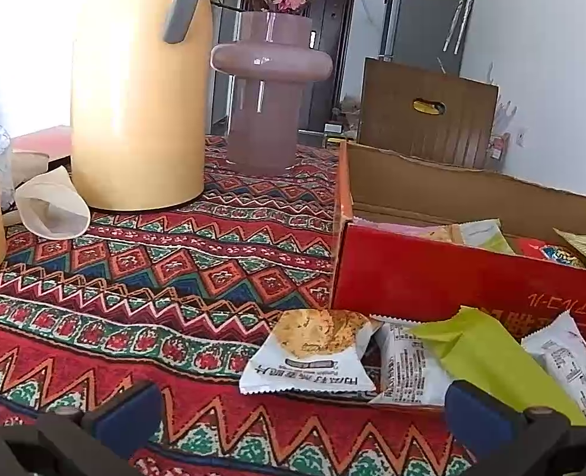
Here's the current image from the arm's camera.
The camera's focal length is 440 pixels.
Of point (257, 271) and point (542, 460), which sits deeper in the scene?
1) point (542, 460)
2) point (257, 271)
2
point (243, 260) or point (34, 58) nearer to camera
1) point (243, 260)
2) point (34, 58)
1
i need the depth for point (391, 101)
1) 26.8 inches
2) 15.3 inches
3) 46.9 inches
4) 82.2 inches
3
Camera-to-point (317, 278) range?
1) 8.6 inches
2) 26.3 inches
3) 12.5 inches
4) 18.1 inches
3
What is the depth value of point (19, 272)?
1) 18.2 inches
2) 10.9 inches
2
